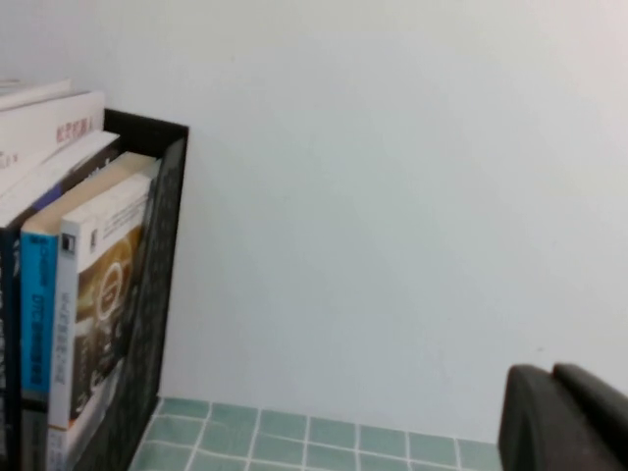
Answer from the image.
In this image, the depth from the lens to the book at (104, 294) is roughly 37.2 centimetres.
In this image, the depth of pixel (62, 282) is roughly 32.4 centimetres.
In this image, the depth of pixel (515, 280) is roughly 52.0 centimetres.
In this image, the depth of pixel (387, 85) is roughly 46.0 centimetres.
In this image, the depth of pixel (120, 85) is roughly 46.7 centimetres.
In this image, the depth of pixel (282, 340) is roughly 55.6 centimetres.
